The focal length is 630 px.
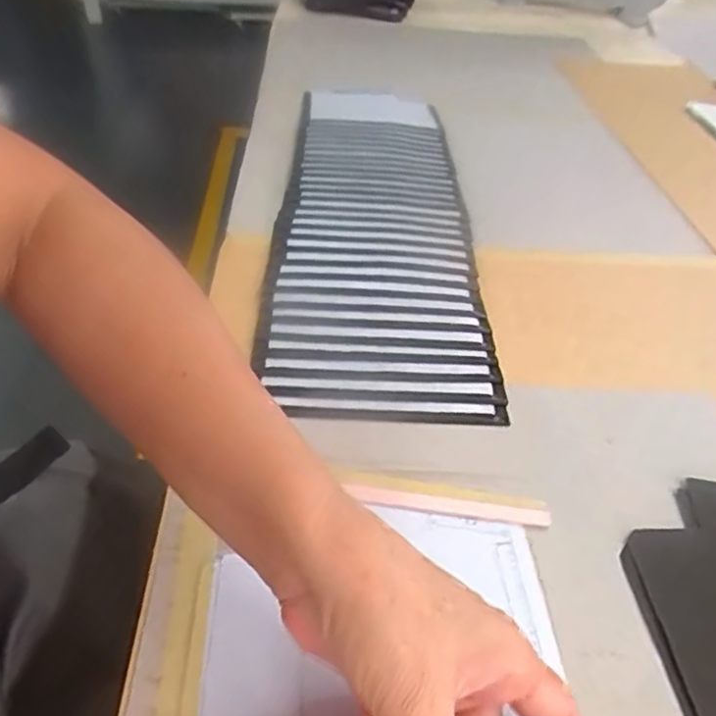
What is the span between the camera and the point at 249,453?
0.25 m

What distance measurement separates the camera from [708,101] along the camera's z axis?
0.86 metres

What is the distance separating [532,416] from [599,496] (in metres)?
0.07

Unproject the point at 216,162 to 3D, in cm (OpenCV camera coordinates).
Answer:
(-48.0, -66.2, 213.4)

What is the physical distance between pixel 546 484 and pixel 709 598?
3.90 inches

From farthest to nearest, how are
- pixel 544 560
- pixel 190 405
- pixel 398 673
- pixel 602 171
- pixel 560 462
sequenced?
pixel 602 171
pixel 560 462
pixel 544 560
pixel 190 405
pixel 398 673

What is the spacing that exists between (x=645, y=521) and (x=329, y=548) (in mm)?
220

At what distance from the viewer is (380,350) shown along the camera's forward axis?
1.483ft

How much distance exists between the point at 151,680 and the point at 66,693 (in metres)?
0.17

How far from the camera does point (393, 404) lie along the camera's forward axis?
0.42 m

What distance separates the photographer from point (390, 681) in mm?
211

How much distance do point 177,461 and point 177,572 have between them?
0.08 meters

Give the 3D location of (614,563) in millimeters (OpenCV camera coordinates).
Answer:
(139, 111, 342)

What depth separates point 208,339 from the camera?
0.905 ft

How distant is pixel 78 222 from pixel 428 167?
45.9cm

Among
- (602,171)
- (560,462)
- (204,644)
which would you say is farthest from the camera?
(602,171)

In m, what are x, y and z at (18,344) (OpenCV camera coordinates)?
(-0.320, -0.012, 0.595)

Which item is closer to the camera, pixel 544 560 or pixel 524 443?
pixel 544 560

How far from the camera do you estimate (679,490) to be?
0.38m

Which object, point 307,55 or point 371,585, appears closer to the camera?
point 371,585

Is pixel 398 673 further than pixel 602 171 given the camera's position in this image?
No

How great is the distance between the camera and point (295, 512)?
0.769 ft

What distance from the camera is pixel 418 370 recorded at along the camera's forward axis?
1.452ft
